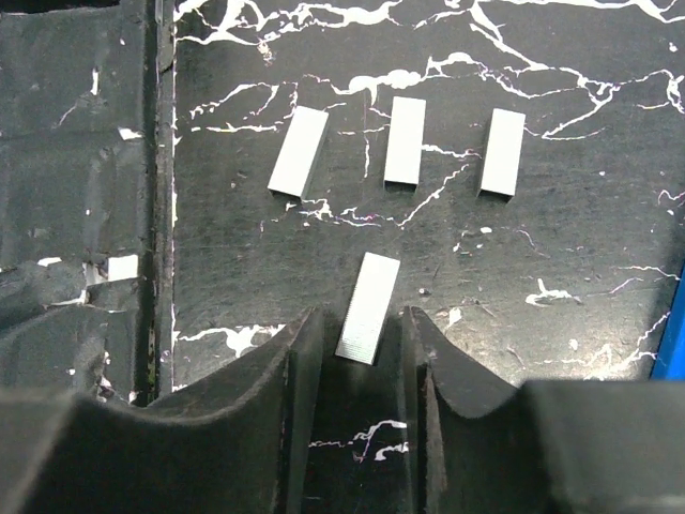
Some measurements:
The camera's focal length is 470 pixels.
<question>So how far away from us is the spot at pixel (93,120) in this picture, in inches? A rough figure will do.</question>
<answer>7 inches</answer>
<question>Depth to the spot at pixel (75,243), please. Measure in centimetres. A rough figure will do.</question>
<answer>18 centimetres</answer>
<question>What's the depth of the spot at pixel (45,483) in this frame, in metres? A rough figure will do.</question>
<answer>0.04 metres</answer>
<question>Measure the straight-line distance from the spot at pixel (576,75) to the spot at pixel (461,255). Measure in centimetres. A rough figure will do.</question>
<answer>9 centimetres</answer>
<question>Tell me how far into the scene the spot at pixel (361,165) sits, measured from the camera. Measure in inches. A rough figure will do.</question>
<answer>7 inches</answer>
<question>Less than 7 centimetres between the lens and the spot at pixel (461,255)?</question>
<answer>no</answer>
